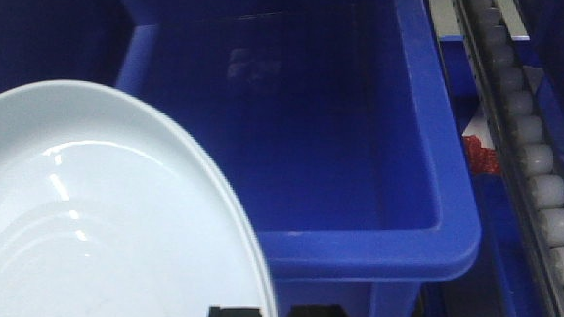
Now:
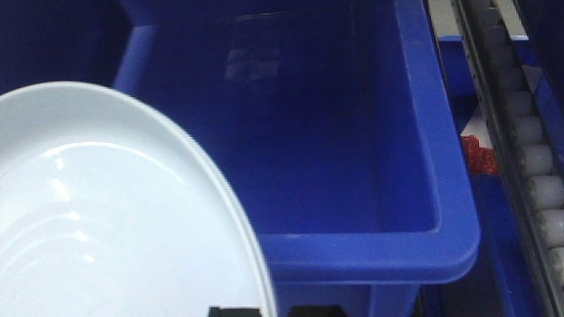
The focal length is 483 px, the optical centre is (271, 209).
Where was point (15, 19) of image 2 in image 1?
[27, 18]
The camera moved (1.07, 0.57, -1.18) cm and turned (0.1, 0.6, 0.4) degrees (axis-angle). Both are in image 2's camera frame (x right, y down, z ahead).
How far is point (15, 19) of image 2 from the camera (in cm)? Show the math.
Match in image 1: (27, 18)
Lens distortion: small
Corrected for the turn = (27, 18) rotated by (-0.1, -0.6, -0.4) degrees = (19, 20)
Shift in x = 19 - 15 = 4 px, too small to triangulate
Depth ≈ 45.2 cm
